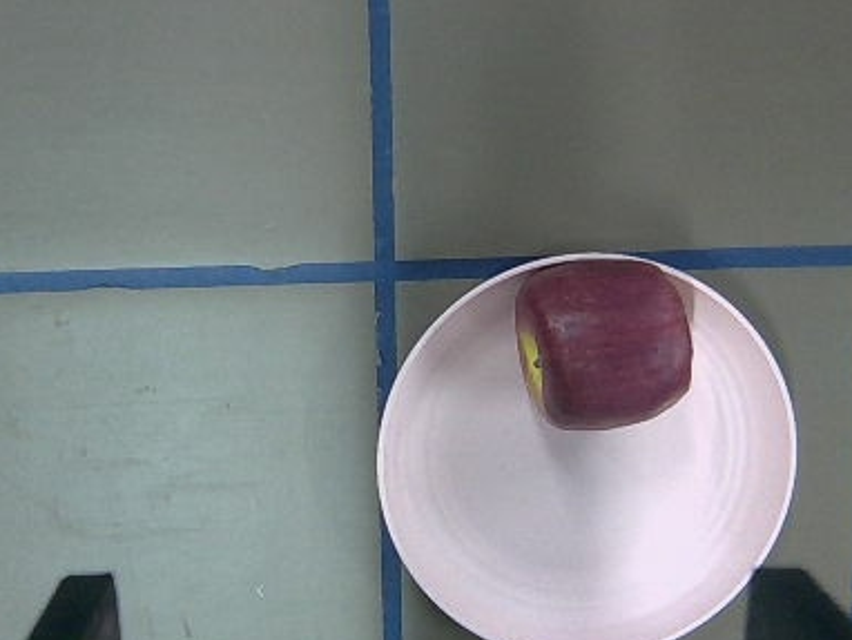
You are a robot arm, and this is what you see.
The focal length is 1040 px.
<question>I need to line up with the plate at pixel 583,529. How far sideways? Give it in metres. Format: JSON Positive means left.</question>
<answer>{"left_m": -0.095}</answer>
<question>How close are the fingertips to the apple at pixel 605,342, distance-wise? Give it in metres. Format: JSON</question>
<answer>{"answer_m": 0.289}</answer>
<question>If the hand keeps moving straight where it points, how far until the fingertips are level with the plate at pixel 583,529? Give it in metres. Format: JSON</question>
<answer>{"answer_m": 0.348}</answer>
